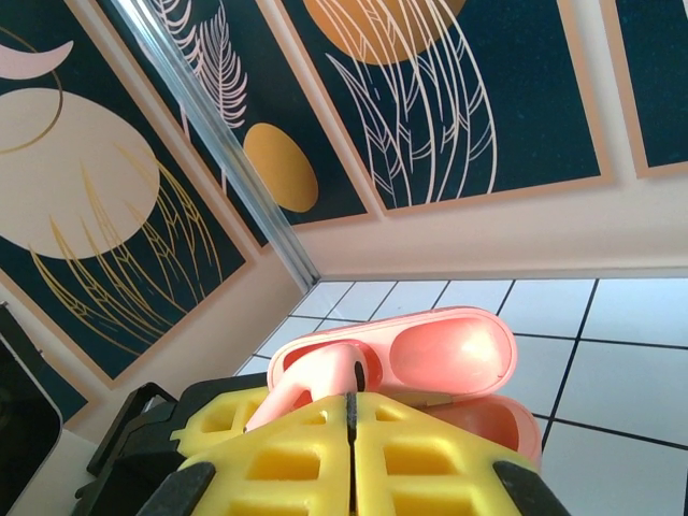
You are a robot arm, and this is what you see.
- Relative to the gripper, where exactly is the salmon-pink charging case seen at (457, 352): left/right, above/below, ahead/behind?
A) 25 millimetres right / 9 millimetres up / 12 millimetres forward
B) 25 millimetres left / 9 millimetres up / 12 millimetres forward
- A
